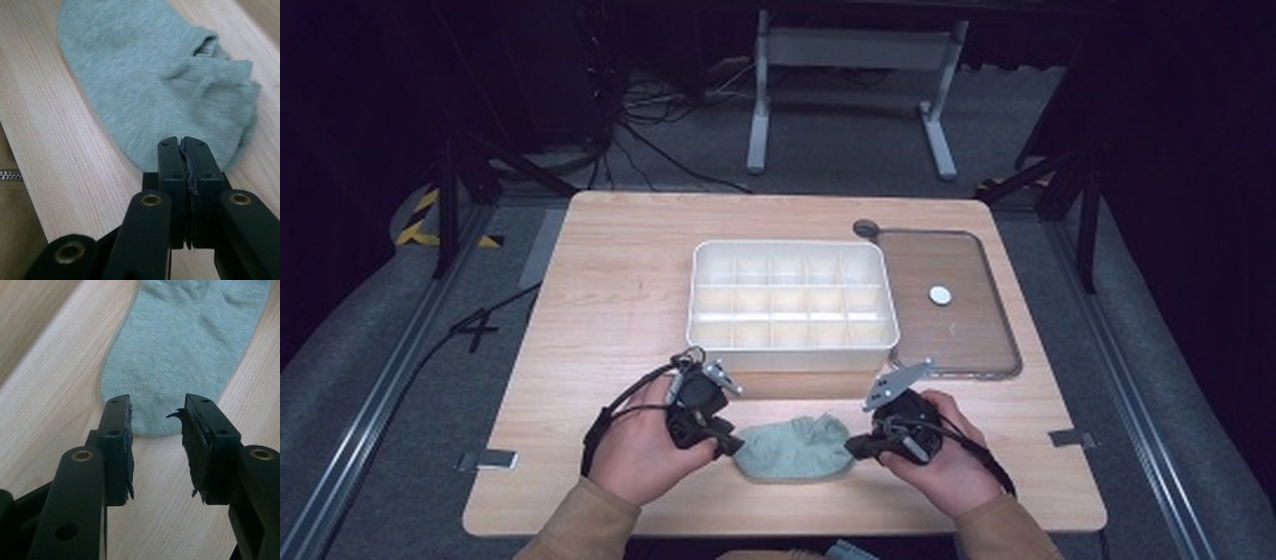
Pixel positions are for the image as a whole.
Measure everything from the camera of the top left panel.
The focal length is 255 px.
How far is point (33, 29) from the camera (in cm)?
18.9
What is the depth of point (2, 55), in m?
0.188
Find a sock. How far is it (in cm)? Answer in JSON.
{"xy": [146, 75], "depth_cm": 15.4}
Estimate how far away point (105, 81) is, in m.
0.160
